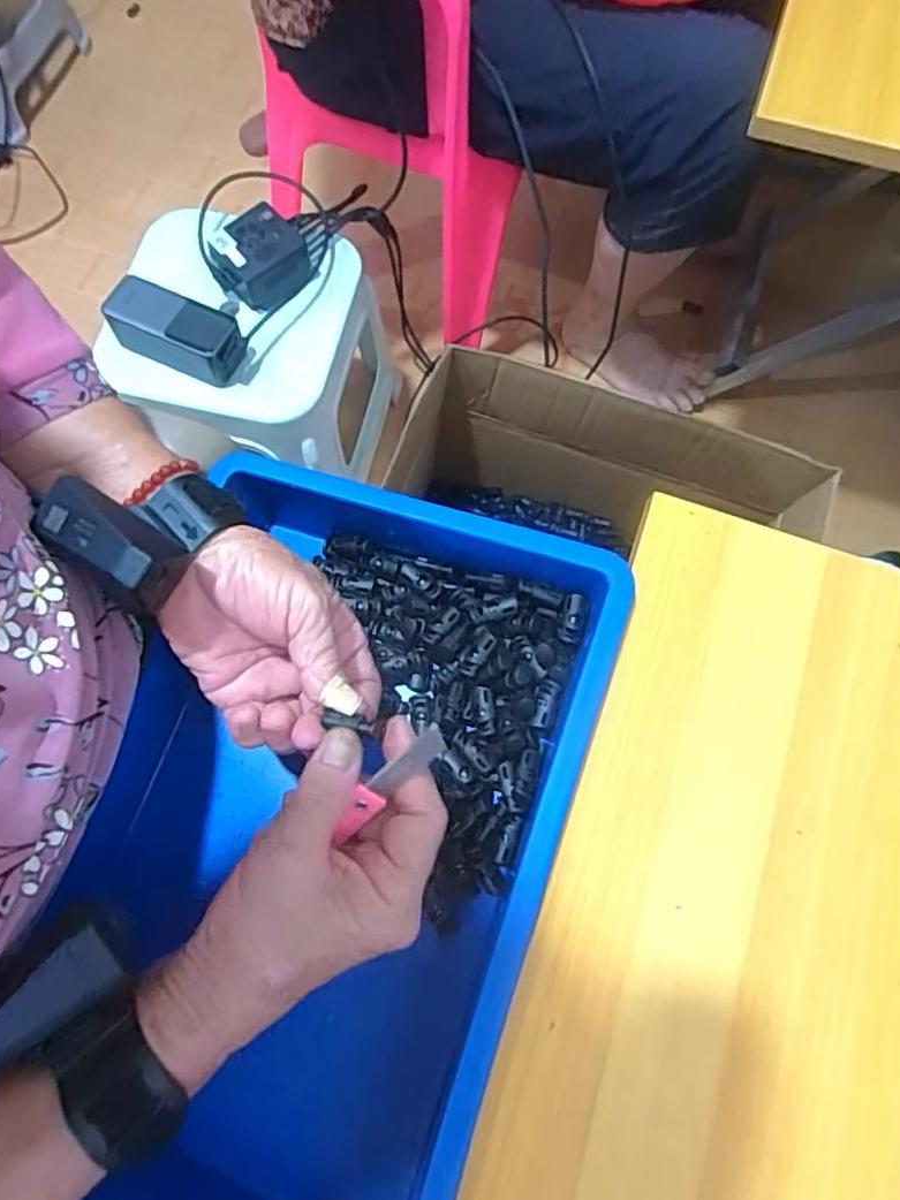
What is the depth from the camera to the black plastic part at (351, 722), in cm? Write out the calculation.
Edges: (321, 717), (375, 728)
True size parallel to the image plane: about 2.6 cm
Apparent size = sqrt((375 - 321)^2 + (728 - 717)^2) = 55 px
Focal length: about 680 px
Distance = focal length * true size / apparent size = 680 * 2.6 / 55 = 32.1 cm
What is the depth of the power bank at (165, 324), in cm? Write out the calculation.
Edges: (103, 301), (244, 359)
True size parallel to the image plane: about 15.2 cm
Apparent size = sqrt((244 - 103)^2 + (359 - 301)^2) = 152 px
Distance = focal length * true size / apparent size = 680 * 15.2 / 152 = 68.0 cm
